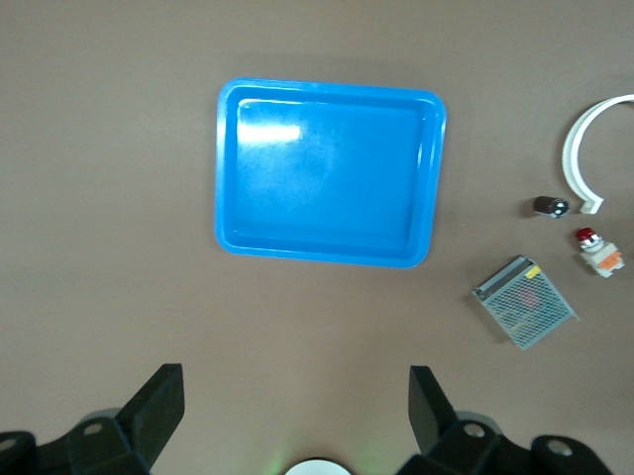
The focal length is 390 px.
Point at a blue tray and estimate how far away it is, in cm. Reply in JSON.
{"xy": [329, 167], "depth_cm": 60.3}
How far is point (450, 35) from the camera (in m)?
0.56
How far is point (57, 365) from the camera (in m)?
0.69
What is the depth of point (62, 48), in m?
0.58
